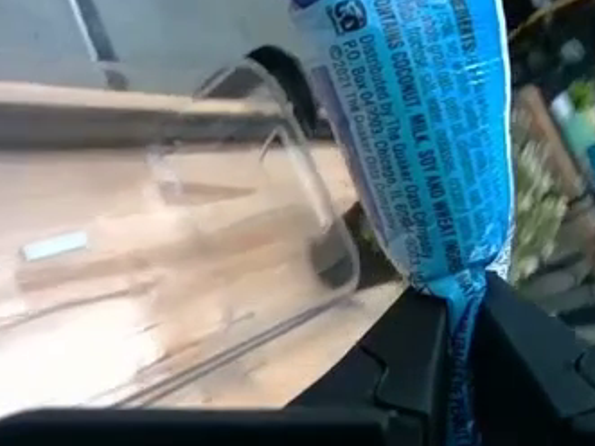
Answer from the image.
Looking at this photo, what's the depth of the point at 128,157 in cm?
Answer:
~42.5 centimetres
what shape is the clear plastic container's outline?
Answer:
rectangular with rounded corners
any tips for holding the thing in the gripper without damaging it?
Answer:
grip gently, don't crush it
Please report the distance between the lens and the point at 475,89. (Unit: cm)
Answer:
~8.4 centimetres
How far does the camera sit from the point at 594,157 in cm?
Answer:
~179.8 centimetres
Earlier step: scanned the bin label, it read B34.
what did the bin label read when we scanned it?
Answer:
The bin label read B34.
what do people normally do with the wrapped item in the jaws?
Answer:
eat it as a snack
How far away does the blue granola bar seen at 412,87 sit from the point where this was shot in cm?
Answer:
~8.3 centimetres
